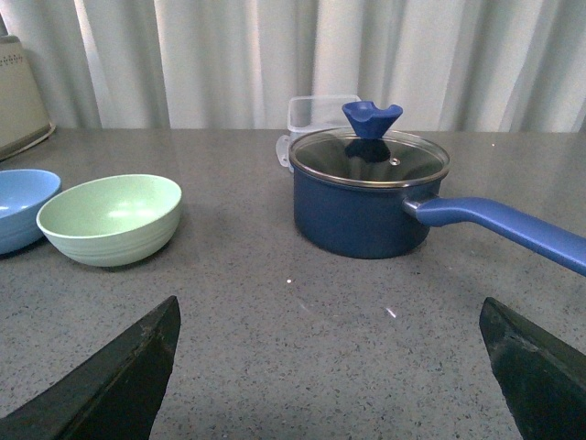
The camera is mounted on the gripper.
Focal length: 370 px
Query: What distance along the pointing axis separates the jaws from the green bowl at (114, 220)?
Result: approx. 29.1 cm
Query: Where does the green bowl sit laterally compared with the fingertips?
Result: left: 21.7 cm
